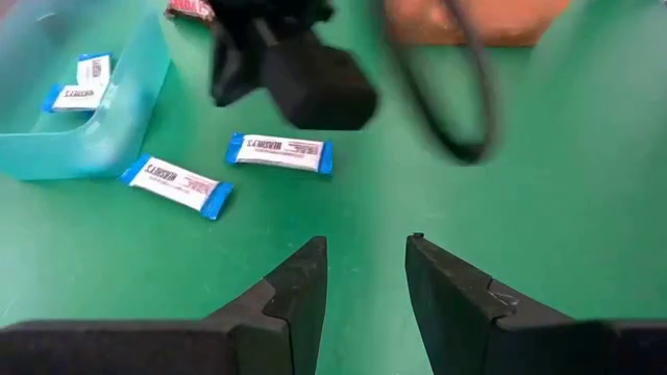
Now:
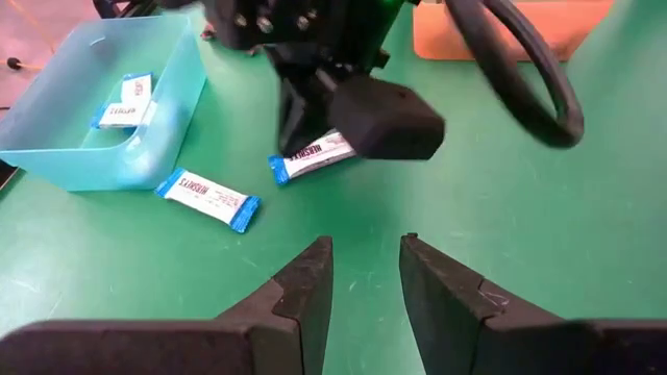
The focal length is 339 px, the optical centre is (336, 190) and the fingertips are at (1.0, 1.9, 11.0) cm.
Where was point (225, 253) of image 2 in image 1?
[197, 242]
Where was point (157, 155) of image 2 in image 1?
[120, 141]
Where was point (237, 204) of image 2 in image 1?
[207, 191]
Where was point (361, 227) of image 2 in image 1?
[334, 211]
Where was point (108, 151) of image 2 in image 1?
[64, 137]
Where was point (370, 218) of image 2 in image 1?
[343, 201]
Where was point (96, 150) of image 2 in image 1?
[50, 136]
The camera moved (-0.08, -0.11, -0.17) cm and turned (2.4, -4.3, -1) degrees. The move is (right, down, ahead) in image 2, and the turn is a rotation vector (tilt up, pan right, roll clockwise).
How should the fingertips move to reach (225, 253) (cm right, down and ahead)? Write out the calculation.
In image 1: (197, 242)
Lens distortion: small
With the camera's turn undone = (197, 242) rotated by (-2.4, 4.3, 1) degrees = (224, 253)
Disparity in x = 224 - 225 = -1 px, too small to triangulate
Depth ≈ 27.0 cm
Right of the camera = (x - centre x) * depth / focal length = (225 - 336) * 27.0 / 339 = -8.8 cm
Down from the camera = (y - centre y) * depth / focal length = (253 - 190) * 27.0 / 339 = 5.0 cm
From the fingertips = (right, down, depth) - fingertips = (-8.8, 5.0, 27.0) - (1.0, 1.9, 11.0) = (-9.8, 3.1, 16.0) cm
Between the fingers? no
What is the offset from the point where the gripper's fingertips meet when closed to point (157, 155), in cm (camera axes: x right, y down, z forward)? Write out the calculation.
In image 1: (120, 141)
Lens distortion: small
With the camera's turn undone = (120, 141) rotated by (-2.4, 4.3, 1) degrees = (156, 154)
Disparity in x = 156 - 157 = -1 px, too small to triangulate
Depth ≈ 29.4 cm
Right of the camera = (x - centre x) * depth / focal length = (157 - 336) * 29.4 / 339 = -15.5 cm
Down from the camera = (y - centre y) * depth / focal length = (155 - 190) * 29.4 / 339 = -3.0 cm
From the fingertips = (right, down, depth) - fingertips = (-15.5, -3.0, 29.4) - (1.0, 1.9, 11.0) = (-16.5, -4.9, 18.4) cm
Between the fingers? no
